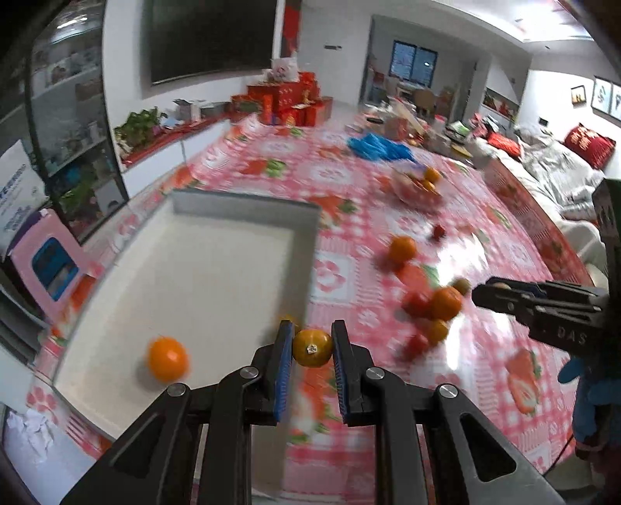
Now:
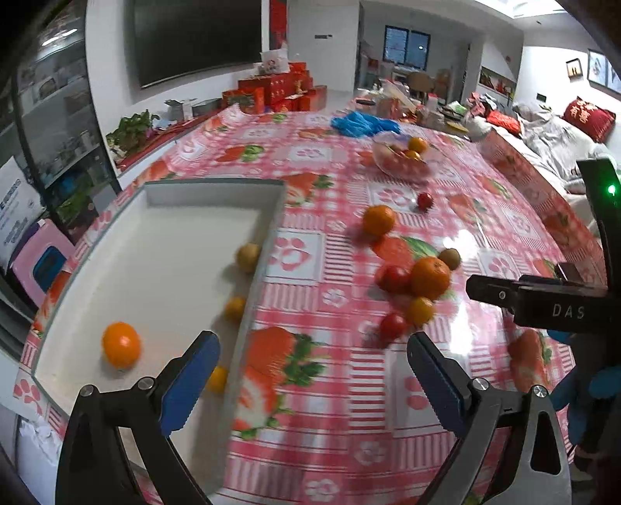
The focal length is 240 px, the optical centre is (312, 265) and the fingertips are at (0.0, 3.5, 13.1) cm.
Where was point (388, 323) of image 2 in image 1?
[414, 342]
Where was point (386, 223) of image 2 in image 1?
[409, 252]
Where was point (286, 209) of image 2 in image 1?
[318, 232]
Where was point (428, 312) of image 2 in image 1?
[445, 333]
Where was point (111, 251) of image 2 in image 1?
[138, 259]
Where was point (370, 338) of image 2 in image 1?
[399, 354]
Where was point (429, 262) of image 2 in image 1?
[447, 291]
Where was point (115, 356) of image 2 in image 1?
[161, 370]
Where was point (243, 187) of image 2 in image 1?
[279, 206]
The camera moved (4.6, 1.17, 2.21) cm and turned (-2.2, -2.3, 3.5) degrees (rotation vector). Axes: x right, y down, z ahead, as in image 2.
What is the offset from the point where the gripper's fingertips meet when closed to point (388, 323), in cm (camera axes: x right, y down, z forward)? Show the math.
In image 1: (414, 342)
Lens distortion: too large to triangulate
Depth ≈ 16.7 cm
Right of the camera ≈ 5.6 cm
Down from the camera ≈ 4.3 cm
Offset = (right, down, depth) - fingertips = (5.6, 4.3, 16.7) - (0.0, 3.5, 13.1) = (5.6, 0.8, 3.6) cm
Would the fingertips close on that exact spot? no
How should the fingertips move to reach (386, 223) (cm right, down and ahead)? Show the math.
In image 1: (409, 252)
Lens distortion: too large to triangulate
Depth ≈ 23.3 cm
Right of the camera ≈ 7.5 cm
Down from the camera ≈ -4.3 cm
Offset = (right, down, depth) - fingertips = (7.5, -4.3, 23.3) - (0.0, 3.5, 13.1) = (7.5, -7.8, 10.2) cm
Would the fingertips close on that exact spot? no
